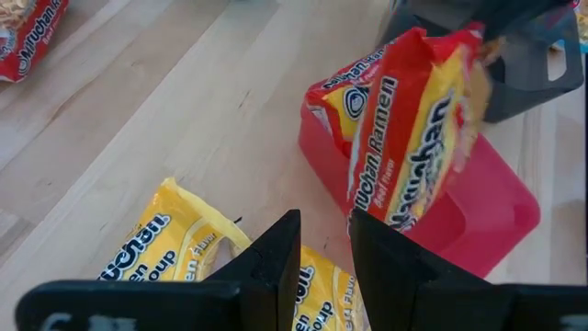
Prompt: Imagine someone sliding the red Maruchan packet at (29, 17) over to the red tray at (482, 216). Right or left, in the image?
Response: right

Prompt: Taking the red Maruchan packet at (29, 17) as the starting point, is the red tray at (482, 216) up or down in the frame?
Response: down

